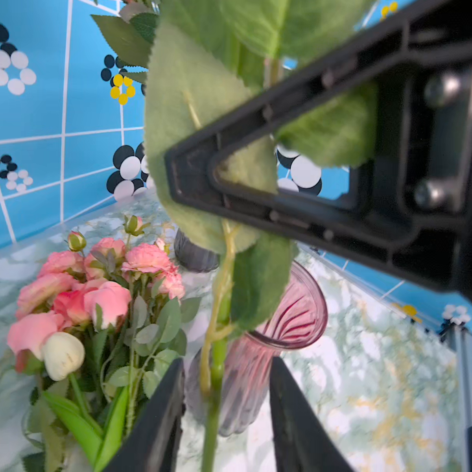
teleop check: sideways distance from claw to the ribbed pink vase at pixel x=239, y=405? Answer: right by 0.8 in
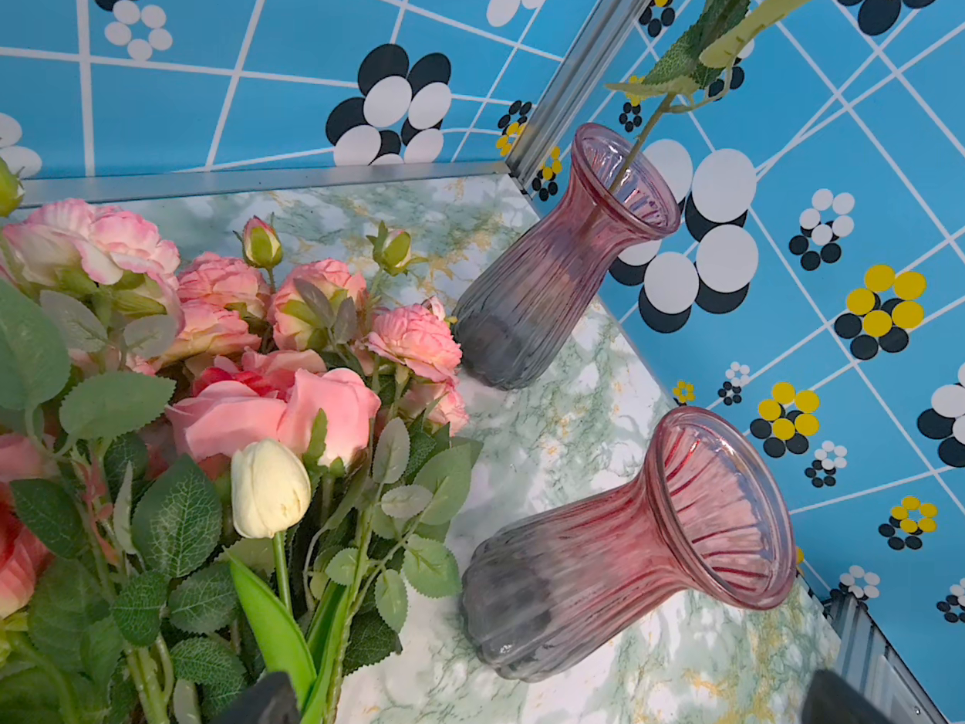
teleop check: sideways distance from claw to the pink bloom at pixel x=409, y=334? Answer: left by 3.4 in
